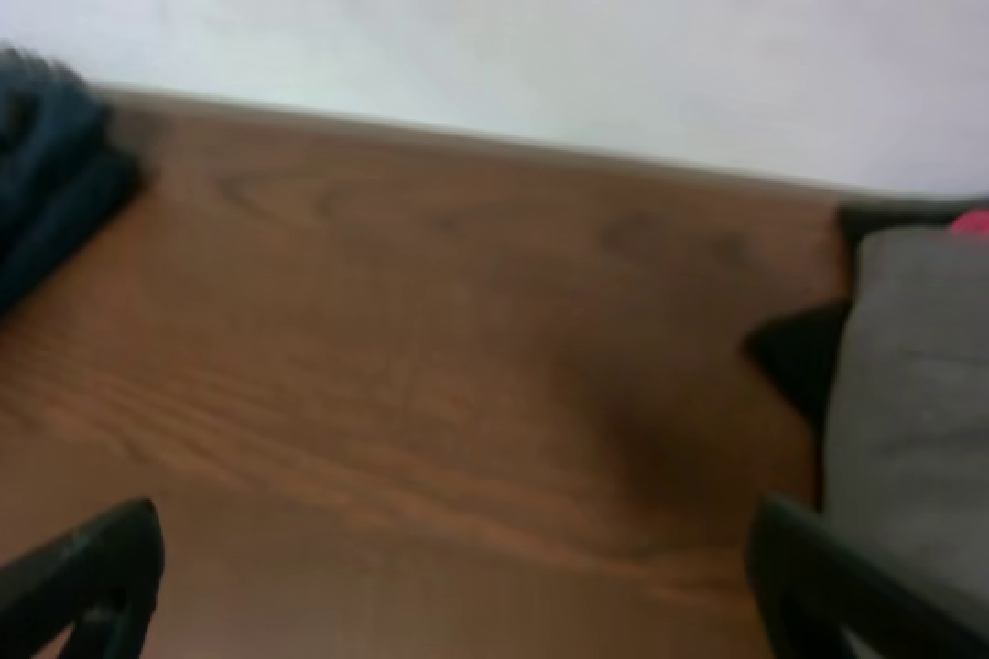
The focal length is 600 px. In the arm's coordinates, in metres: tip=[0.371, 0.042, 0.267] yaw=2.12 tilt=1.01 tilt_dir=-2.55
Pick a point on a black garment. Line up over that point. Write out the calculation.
Black garment: at (790, 346)
Where the gripper would land: below the image
Error right in the image ≈ 0.216 m
Error up in the image ≈ 0.189 m
Image right, in the arm's axes = (cos(yaw), sin(yaw)) = (cos(2.12), sin(2.12)) = (-0.522, 0.853)
Image up, in the arm's axes = (-sin(yaw), cos(yaw)) = (-0.853, -0.522)
Move = error right × image right + error up × image up = 0.216 × (-0.522, 0.853) + 0.189 × (-0.853, -0.522) = (-0.274, 0.086) m
New position = tip + move = (0.371, 0.042) + (-0.274, 0.086) = (0.097, 0.128) m
Length of the move = √((-0.274)² + 0.086²) = 0.287 m
Lined up already (within 0.02 m)? 0.287 ≥ 0.02, so no
